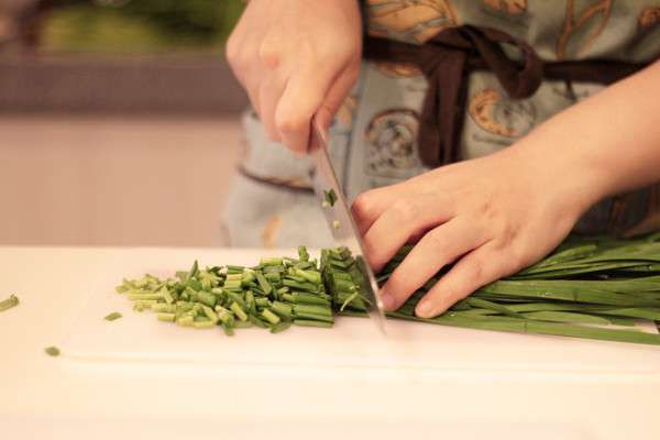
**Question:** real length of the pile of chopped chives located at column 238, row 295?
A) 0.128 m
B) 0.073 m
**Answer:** A

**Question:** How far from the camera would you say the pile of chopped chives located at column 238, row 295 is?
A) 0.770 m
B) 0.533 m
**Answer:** A

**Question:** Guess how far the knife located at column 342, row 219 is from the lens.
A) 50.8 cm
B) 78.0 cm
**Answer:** B

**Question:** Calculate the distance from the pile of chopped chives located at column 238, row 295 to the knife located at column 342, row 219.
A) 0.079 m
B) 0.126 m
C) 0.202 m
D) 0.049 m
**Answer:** A

